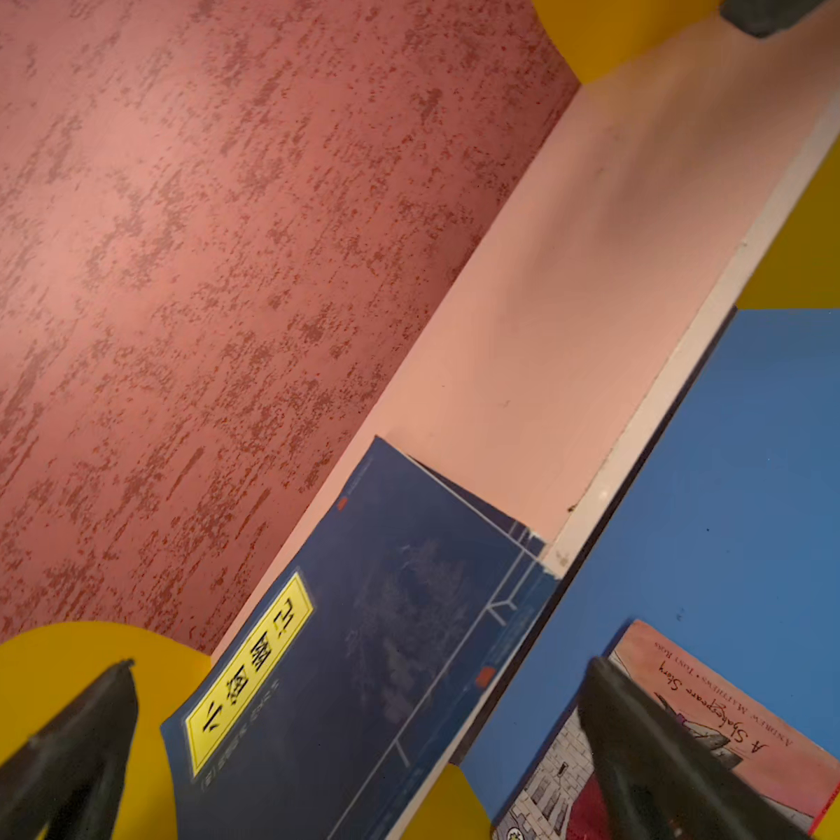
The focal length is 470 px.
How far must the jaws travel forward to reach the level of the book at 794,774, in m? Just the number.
0.09
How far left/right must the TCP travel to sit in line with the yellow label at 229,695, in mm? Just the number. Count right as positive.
-61
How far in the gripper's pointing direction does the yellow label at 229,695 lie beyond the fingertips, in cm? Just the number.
9
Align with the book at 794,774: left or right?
right
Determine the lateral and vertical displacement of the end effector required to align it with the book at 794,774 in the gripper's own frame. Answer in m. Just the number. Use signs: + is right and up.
[0.25, -0.20]
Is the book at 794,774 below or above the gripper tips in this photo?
below
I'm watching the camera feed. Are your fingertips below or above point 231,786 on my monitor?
above
